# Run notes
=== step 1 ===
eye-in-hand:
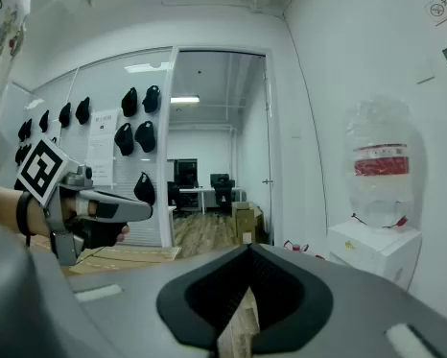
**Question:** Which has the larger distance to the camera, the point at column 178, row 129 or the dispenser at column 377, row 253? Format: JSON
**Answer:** {"estimate": "point at column 178, row 129"}

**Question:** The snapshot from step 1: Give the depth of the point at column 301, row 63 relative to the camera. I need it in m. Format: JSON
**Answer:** {"estimate_m": 0.99}

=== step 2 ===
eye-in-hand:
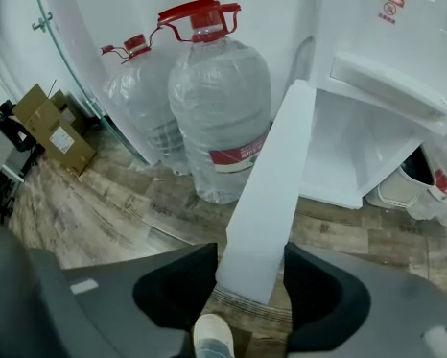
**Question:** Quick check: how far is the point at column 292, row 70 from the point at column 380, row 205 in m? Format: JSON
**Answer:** {"estimate_m": 0.61}

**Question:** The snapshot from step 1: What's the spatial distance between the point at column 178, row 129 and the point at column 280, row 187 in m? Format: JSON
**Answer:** {"estimate_m": 4.42}

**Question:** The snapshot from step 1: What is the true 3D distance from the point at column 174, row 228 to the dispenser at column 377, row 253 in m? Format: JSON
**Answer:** {"estimate_m": 3.45}

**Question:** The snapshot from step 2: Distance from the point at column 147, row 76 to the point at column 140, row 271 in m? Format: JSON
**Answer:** {"estimate_m": 0.47}

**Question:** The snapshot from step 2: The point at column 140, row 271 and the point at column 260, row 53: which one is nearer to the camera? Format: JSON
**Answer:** {"estimate": "point at column 140, row 271"}

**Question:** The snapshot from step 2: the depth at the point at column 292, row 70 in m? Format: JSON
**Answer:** {"estimate_m": 0.37}

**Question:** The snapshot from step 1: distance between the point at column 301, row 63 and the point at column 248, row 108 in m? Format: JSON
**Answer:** {"estimate_m": 2.33}

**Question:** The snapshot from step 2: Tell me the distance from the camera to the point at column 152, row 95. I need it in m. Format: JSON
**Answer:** {"estimate_m": 0.37}

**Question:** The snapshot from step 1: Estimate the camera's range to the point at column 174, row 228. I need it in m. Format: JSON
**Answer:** {"estimate_m": 3.21}

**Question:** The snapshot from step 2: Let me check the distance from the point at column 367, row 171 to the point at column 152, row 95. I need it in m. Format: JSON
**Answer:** {"estimate_m": 0.70}

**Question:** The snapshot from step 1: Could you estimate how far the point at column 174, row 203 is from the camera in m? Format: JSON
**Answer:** {"estimate_m": 4.04}

